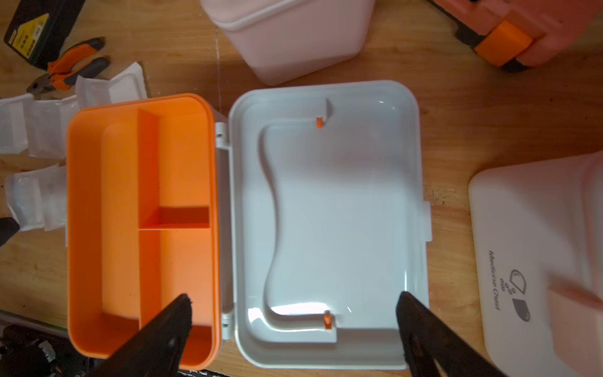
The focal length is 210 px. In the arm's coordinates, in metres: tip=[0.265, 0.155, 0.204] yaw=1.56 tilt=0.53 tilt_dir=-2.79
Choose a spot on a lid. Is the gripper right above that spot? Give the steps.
Lid: pixel (331, 223)
Where the gripper would land: (319, 246)
Offset right in the image: about 0.011 m
Offset up in the image: about 0.020 m
Image right, in the arm's axes = (cos(yaw), sin(yaw)) = (cos(1.56), sin(1.56)) = (0.011, 1.000)
Image up, in the arm's axes = (-sin(yaw), cos(yaw)) = (-1.000, 0.011)
Move = offset right * image right + offset up * image up = 0.011 * (0.011, 1.000) + 0.020 * (-1.000, 0.011) = (-0.020, 0.011) m
New position = tip + move = (0.265, 0.155) + (-0.020, 0.011) = (0.245, 0.166) m
Length of the move = sqrt((-0.020)^2 + 0.011^2) = 0.023 m
Lined up (within 0.02 m)? 0.023 >= 0.02, so no
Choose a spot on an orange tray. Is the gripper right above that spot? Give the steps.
Orange tray: pixel (143, 252)
Where the gripper would land: (319, 246)
Offset right in the image: about -0.160 m
Offset up in the image: about -0.006 m
Image right, in the arm's axes = (cos(yaw), sin(yaw)) = (cos(1.56), sin(1.56)) = (0.011, 1.000)
Image up, in the arm's axes = (-sin(yaw), cos(yaw)) = (-1.000, 0.011)
Move = offset right * image right + offset up * image up = -0.160 * (0.011, 1.000) + (-0.006) * (-1.000, 0.011) = (0.004, -0.160) m
New position = tip + move = (0.265, 0.155) + (0.004, -0.160) = (0.269, -0.005) m
Length of the move = sqrt(0.004^2 + (-0.160)^2) = 0.160 m
Lined up (within 0.02 m)? 0.160 >= 0.02, so no
